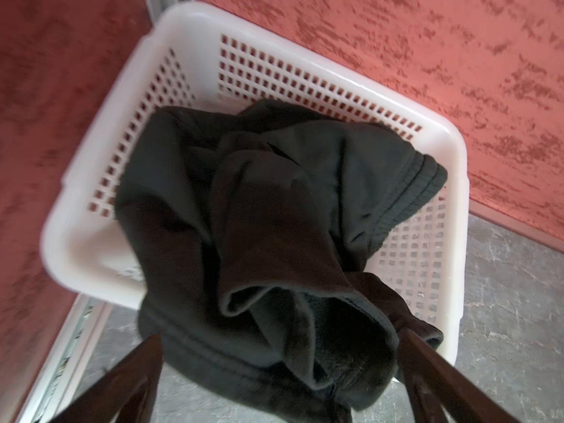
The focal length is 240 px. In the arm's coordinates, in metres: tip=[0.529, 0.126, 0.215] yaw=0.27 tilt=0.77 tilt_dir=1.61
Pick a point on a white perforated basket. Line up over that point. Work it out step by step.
White perforated basket: at (209, 62)
Going straight down, the gripper lands at: (256, 321)
Gap right in the image ≈ -0.049 m
Gap up in the image ≈ 0.245 m
Image right, in the arm's axes = (cos(yaw), sin(yaw)) = (cos(0.27), sin(0.27)) = (0.964, 0.267)
Image up, in the arm's axes = (-sin(yaw), cos(yaw)) = (-0.267, 0.964)
Move = gap right × image right + gap up × image up = -0.049 × (0.964, 0.267) + 0.245 × (-0.267, 0.964) = (-0.113, 0.223) m
Goal = tip + move = (0.529, 0.126) + (-0.113, 0.223) = (0.416, 0.349) m
Distance to move = √((-0.113)² + 0.223²) = 0.250 m
Already lined up (within 0.02 m)? 0.250 ≥ 0.02, so no
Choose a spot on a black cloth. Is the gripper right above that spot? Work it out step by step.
Black cloth: at (263, 198)
Going straight down, the gripper lands at: (256, 321)
Gap right in the image ≈ 0.008 m
Gap up in the image ≈ 0.087 m
Image right, in the arm's axes = (cos(yaw), sin(yaw)) = (cos(0.27), sin(0.27)) = (0.964, 0.267)
Image up, in the arm's axes = (-sin(yaw), cos(yaw)) = (-0.267, 0.964)
Move = gap right × image right + gap up × image up = 0.008 × (0.964, 0.267) + 0.087 × (-0.267, 0.964) = (-0.016, 0.086) m
Goal = tip + move = (0.529, 0.126) + (-0.016, 0.086) = (0.513, 0.212) m
Distance to move = √((-0.016)² + 0.086²) = 0.087 m
Lined up (within 0.02 m)? 0.087 ≥ 0.02, so no
